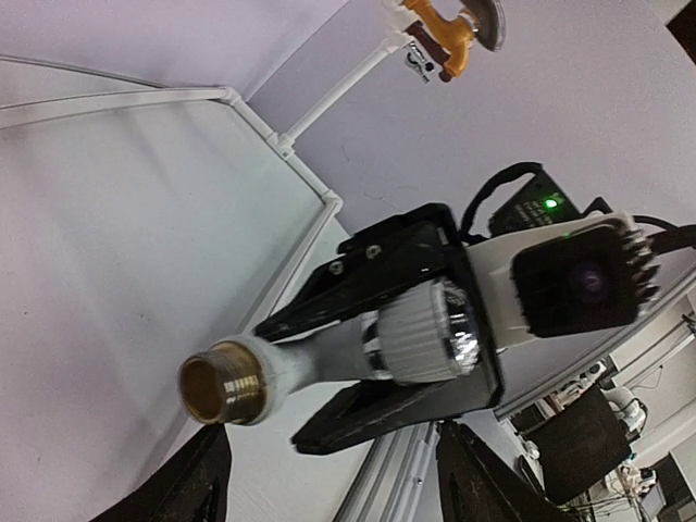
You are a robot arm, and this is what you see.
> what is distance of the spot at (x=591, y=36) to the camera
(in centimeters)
~61cm
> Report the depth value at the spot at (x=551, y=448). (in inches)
~50in
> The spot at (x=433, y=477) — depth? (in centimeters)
~48cm
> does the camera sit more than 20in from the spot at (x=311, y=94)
Yes
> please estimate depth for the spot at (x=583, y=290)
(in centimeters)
~11cm
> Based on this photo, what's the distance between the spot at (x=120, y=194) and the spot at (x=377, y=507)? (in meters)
~0.47m
